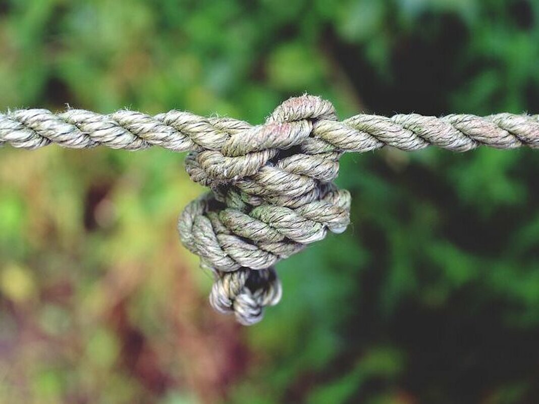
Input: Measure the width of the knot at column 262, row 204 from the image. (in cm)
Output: 5.1 centimetres.
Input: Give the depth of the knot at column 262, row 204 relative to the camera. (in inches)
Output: 10.2 inches.
